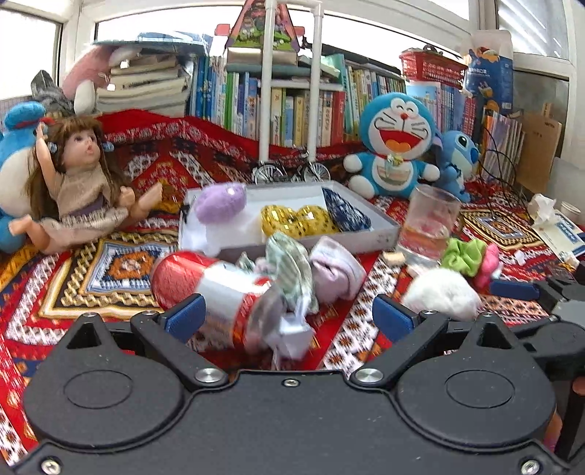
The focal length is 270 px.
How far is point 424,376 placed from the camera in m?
0.055

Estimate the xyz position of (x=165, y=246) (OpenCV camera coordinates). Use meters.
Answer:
(-0.173, 0.022, 0.351)

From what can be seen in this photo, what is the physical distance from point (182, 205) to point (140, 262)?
126 millimetres

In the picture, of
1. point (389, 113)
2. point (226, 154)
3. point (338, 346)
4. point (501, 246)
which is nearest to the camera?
point (338, 346)

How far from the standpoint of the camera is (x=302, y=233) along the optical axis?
35.9cm

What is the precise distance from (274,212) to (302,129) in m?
0.335

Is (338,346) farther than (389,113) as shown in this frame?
No

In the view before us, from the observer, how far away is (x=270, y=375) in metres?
0.061

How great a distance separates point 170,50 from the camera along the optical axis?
0.408 metres

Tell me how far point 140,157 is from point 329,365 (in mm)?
498

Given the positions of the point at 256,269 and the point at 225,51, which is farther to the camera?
the point at 225,51

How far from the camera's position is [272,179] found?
1.854 feet

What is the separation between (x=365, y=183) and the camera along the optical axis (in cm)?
57.0

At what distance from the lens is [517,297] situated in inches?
7.41

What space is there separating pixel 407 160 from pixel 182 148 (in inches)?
18.75

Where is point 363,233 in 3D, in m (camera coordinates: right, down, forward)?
(0.096, 0.004, 0.352)

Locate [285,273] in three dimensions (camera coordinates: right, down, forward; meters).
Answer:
(-0.005, 0.038, 0.239)

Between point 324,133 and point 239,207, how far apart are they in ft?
1.295

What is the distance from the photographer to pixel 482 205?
24.51 inches

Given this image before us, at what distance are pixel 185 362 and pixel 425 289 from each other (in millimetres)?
249

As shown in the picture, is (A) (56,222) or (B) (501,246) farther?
(B) (501,246)

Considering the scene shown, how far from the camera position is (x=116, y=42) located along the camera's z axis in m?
0.347

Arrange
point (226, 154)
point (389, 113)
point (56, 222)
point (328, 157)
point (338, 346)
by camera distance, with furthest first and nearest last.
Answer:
point (328, 157), point (226, 154), point (389, 113), point (56, 222), point (338, 346)
